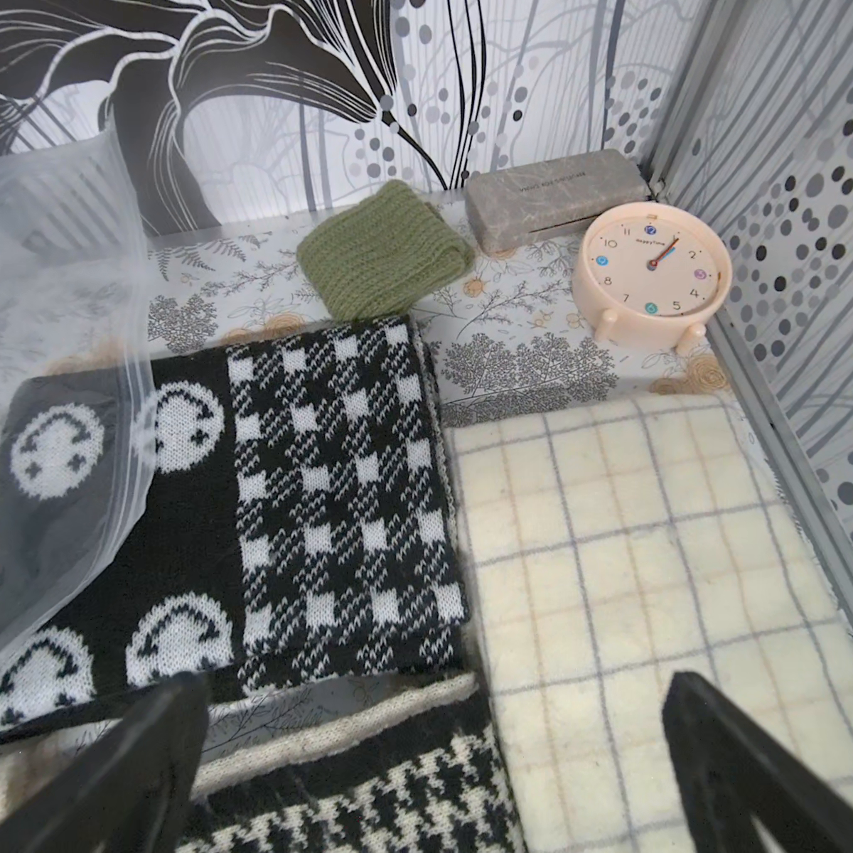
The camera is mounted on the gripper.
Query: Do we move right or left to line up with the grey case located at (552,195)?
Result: right
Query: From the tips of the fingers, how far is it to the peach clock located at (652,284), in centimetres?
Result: 39.1 centimetres
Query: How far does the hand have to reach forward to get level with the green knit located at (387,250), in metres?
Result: 0.355 metres
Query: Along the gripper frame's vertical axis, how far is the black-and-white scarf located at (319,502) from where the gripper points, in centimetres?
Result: 9.5 centimetres down
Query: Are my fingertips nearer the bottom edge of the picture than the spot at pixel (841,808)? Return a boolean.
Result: false
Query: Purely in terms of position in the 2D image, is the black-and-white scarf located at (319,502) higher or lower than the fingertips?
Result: higher
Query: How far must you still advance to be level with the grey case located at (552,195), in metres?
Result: 0.418 metres
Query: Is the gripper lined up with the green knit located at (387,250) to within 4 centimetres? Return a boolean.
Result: false
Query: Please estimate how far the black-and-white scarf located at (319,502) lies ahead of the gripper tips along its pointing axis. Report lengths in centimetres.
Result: 19.9 centimetres
